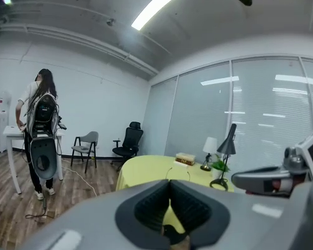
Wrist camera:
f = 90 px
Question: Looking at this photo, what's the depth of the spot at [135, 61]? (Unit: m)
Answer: 2.22 m

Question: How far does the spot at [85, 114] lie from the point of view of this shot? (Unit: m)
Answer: 2.11 m

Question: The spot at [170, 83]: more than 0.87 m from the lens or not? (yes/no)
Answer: Yes

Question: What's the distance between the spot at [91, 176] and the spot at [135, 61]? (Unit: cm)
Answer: 284 cm

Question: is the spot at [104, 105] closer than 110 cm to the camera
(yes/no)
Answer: No

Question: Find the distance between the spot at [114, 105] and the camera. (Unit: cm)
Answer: 250 cm

